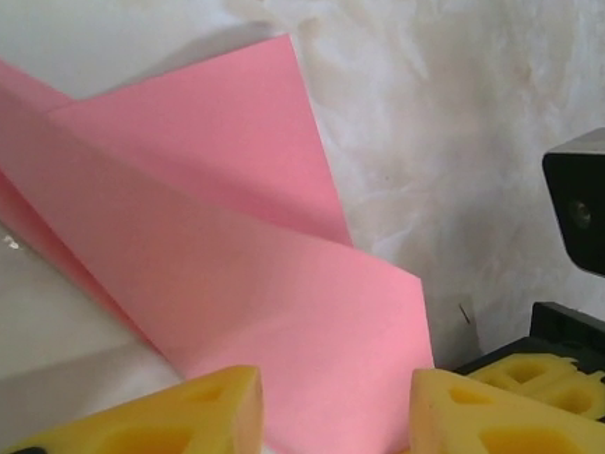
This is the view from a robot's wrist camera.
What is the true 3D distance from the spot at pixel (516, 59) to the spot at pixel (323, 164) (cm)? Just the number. 13.0
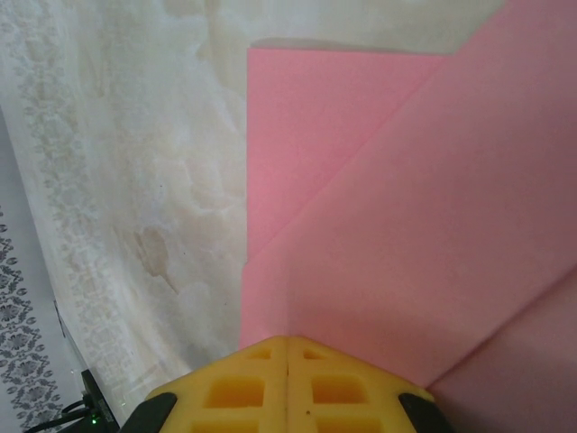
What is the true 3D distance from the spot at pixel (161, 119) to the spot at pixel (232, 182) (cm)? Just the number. 4.3
